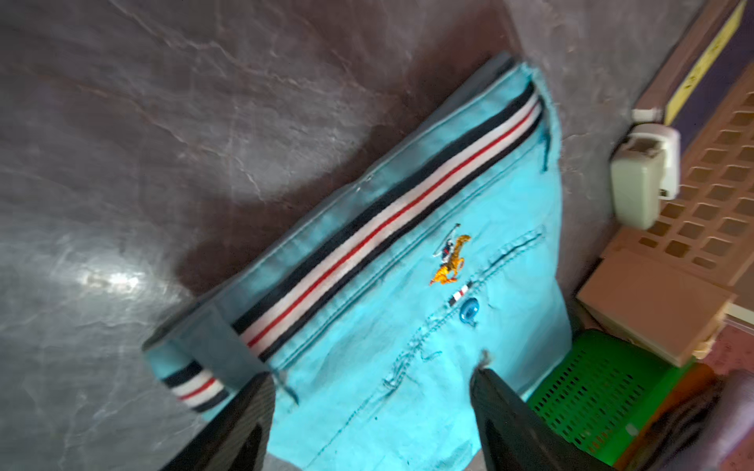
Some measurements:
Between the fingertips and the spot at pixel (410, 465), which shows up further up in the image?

the fingertips

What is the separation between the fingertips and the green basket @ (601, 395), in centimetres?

34.9 centimetres

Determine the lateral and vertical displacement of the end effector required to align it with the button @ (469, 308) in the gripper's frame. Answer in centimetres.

6.2 centimetres to the right; 3.0 centimetres down

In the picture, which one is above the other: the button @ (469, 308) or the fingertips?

the button @ (469, 308)

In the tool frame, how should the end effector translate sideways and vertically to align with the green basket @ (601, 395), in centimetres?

25.7 centimetres to the right; 20.0 centimetres down

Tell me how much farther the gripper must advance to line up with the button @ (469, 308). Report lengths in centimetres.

7.0 centimetres

